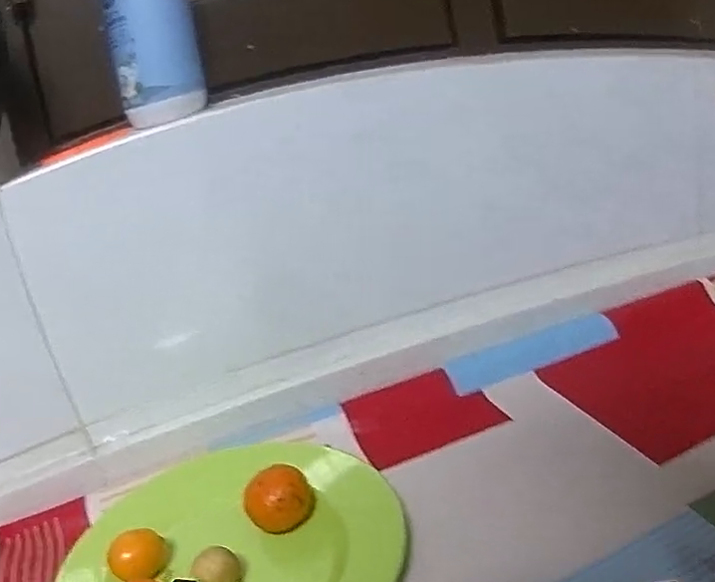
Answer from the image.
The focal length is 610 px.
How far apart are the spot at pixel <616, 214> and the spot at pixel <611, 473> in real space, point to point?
Around 26.1cm.
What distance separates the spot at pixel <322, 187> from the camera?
The camera is 42.5cm from the spot at pixel <322, 187>.
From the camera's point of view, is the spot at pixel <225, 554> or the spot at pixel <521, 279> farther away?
I think the spot at pixel <521, 279>.
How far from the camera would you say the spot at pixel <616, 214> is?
About 50.5cm.
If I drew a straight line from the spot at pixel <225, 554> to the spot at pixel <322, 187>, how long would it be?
24.9cm or so.
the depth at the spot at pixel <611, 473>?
Looks like 33.0cm.
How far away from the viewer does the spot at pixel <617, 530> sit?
Estimated at 28.5cm.
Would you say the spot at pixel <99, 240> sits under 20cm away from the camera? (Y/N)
N
